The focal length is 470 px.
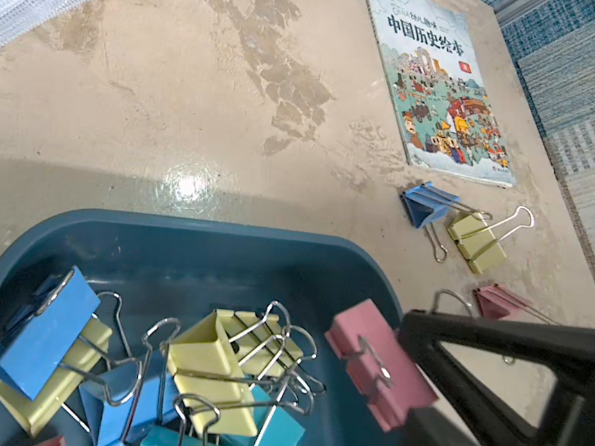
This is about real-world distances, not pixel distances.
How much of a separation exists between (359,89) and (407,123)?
69 mm

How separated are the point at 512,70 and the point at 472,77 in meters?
0.163

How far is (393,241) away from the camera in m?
0.442

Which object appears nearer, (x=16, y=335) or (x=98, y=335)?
(x=16, y=335)

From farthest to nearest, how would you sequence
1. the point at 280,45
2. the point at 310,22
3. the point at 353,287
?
the point at 310,22
the point at 280,45
the point at 353,287

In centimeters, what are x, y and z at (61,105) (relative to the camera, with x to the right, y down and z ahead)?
(-14.1, -6.5, 24.9)

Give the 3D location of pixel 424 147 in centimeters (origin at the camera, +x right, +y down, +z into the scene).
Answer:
(12.6, -7.7, 52.7)

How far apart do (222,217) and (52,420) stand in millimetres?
154

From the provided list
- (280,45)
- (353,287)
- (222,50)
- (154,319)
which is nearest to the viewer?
(154,319)

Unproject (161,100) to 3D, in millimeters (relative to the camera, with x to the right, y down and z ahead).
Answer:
(-94, -80, 303)

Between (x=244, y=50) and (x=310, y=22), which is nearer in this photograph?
(x=244, y=50)

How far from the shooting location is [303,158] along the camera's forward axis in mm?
390

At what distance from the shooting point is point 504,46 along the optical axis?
81.4 centimetres

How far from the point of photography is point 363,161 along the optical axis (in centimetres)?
44.6

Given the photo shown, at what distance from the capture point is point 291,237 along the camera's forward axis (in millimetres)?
244

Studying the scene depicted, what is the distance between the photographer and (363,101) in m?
0.479

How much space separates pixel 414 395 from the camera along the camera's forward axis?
0.774ft

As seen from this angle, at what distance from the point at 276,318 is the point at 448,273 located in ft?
0.793

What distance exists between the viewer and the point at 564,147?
2.614 ft

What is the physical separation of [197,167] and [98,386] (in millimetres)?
146

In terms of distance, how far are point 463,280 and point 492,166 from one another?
7.19 inches

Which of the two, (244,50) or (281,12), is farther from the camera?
(281,12)

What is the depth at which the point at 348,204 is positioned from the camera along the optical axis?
0.413 m
